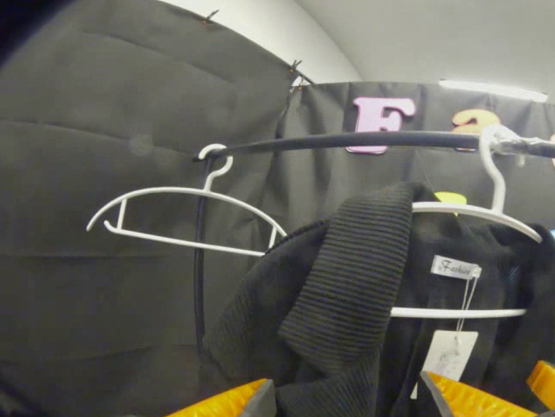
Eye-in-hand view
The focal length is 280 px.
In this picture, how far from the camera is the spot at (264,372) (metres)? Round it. 0.15 metres
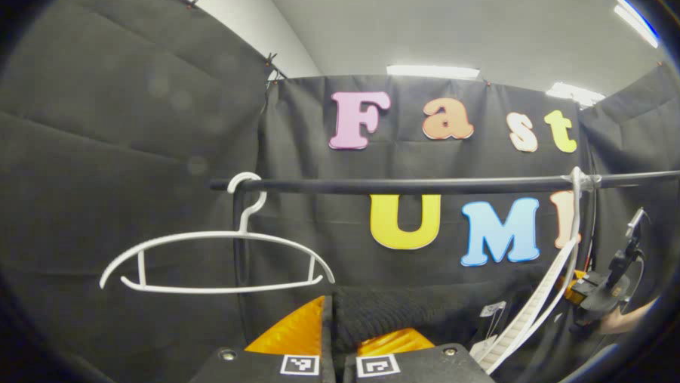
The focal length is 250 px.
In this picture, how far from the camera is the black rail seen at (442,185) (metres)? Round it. 0.24 metres
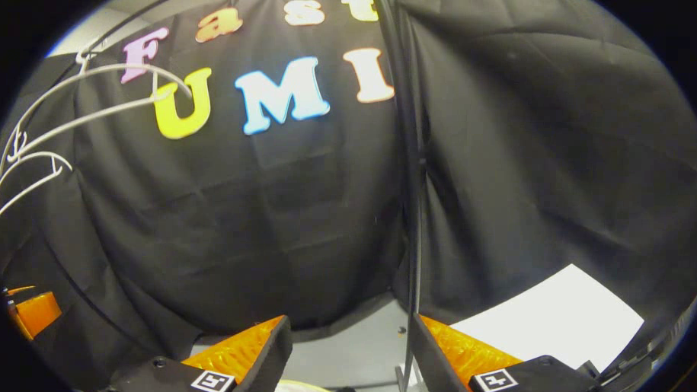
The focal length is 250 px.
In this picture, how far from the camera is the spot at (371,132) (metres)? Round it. 0.92 metres
